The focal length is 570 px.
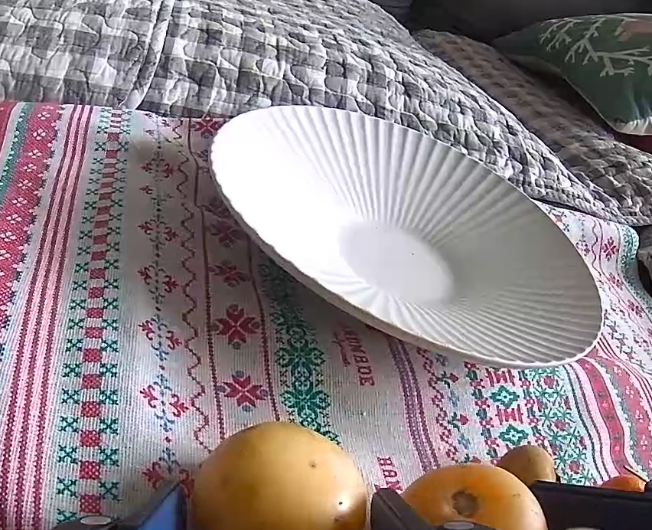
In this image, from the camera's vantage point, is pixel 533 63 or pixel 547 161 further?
pixel 533 63

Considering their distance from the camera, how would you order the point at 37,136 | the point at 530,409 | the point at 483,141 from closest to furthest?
the point at 530,409, the point at 37,136, the point at 483,141

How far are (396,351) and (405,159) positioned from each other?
0.158 metres

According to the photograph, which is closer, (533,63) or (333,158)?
(333,158)

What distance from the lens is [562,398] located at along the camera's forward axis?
254 millimetres

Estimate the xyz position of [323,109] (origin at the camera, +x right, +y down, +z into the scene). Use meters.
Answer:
(-0.001, -0.097, 0.344)

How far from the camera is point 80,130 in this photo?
0.939ft

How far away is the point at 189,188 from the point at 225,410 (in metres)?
0.132

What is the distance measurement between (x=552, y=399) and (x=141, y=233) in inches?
7.96

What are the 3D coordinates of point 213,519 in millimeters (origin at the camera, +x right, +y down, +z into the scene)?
(-29, 65, 134)

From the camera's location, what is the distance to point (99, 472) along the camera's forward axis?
147mm

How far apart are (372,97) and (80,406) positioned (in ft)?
1.003

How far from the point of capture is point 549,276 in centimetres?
29.8

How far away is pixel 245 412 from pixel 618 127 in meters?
0.518

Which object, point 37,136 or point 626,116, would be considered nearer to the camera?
point 37,136

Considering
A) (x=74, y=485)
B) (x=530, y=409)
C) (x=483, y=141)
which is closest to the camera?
(x=74, y=485)

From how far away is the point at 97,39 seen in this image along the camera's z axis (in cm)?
31.8

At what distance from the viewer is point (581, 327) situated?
0.832ft

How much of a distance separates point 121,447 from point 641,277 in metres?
0.427

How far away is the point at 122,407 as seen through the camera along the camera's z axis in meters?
0.167

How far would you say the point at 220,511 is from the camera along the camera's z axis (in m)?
0.134

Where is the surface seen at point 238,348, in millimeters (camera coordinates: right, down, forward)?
(-33, 31, 214)

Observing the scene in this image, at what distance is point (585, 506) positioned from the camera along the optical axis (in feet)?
0.501
